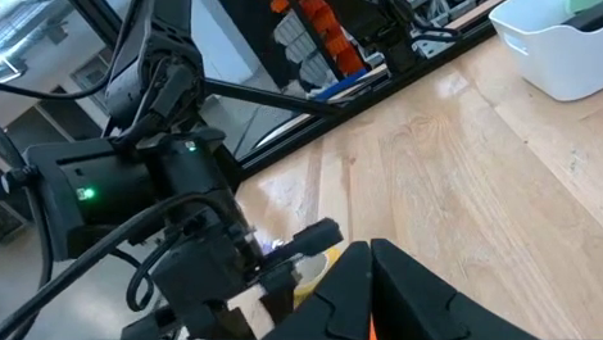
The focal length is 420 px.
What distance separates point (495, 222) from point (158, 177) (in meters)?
0.26

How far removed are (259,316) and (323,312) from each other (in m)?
0.37

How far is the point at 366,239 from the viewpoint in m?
0.41

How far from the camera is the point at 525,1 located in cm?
44.9

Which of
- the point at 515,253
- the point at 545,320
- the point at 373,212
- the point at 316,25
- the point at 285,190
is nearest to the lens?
the point at 545,320

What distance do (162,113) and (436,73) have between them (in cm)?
46.5

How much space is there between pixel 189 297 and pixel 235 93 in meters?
0.48

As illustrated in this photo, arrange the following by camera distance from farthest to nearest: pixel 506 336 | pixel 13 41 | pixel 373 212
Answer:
pixel 13 41 → pixel 373 212 → pixel 506 336

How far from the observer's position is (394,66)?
0.66 m

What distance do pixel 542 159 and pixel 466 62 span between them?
297 mm

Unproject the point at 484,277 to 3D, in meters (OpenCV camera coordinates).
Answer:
(0.131, 0.077, 0.285)

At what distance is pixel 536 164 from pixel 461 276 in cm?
12.5

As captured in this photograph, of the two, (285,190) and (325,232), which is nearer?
(325,232)

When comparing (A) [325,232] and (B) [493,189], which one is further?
(B) [493,189]

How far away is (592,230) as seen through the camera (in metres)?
0.26

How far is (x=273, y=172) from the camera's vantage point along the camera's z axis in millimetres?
713

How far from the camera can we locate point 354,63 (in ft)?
8.38

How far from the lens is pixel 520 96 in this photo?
441 millimetres

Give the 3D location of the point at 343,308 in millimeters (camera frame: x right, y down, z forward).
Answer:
(7, 23, 66)

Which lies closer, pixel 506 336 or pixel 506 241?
pixel 506 336

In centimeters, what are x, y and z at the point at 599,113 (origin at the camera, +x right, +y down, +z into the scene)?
(26.1, -4.9, 34.6)

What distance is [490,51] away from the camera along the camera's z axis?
579mm

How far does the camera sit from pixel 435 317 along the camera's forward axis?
0.205ft
